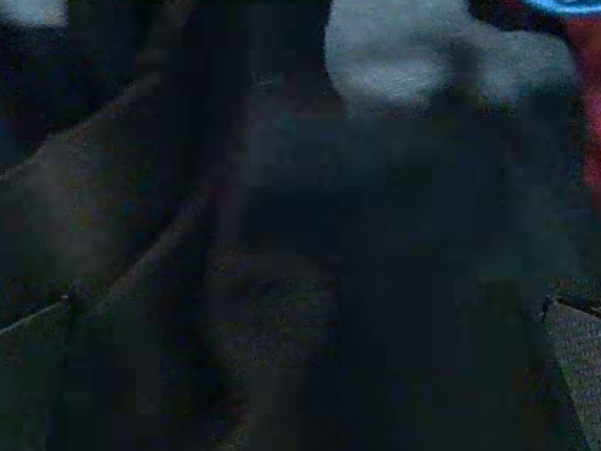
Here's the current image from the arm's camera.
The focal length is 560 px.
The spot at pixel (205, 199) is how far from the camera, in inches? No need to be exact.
4

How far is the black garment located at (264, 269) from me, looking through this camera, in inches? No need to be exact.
4

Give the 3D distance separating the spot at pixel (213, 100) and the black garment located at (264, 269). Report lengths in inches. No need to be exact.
1

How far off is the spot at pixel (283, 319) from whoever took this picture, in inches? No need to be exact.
4

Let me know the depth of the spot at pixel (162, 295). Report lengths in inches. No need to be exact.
3

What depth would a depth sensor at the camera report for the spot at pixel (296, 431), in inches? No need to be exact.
4

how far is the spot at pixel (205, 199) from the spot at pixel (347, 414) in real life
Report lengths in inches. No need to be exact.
2

